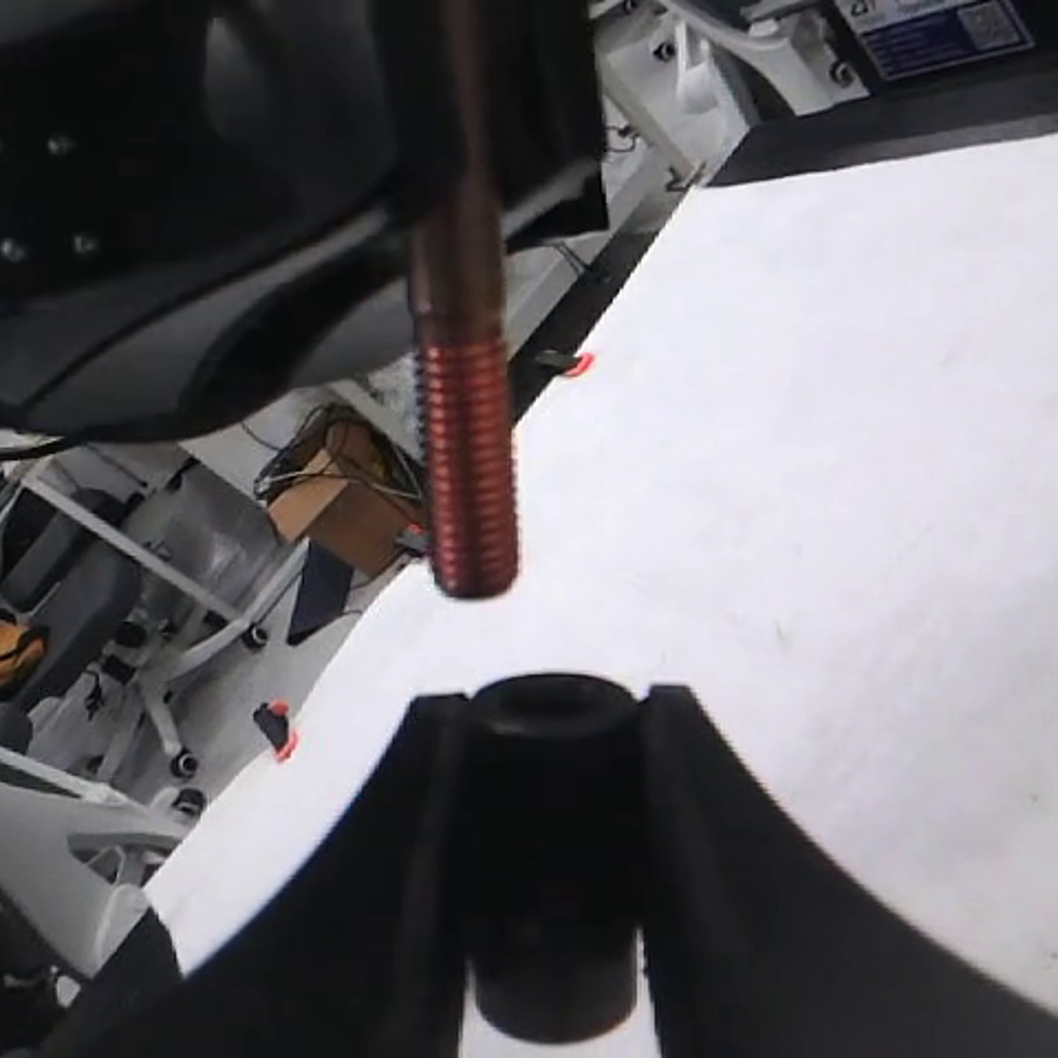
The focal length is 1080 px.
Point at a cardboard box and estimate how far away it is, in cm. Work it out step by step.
Position in the image: (338, 505)
Endpoints: (328, 550), (376, 441)
Size in pixels = √((376 − 328)² + (550 − 441)²) = 119 px
Physical size ≈ 24.7 cm
Distance = focal length × physical size ÷ size in pixels = 1080 × 24.7 ÷ 119 = 224.2 cm
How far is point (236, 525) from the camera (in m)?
2.781
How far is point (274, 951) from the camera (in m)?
0.078
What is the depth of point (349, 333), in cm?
13.6
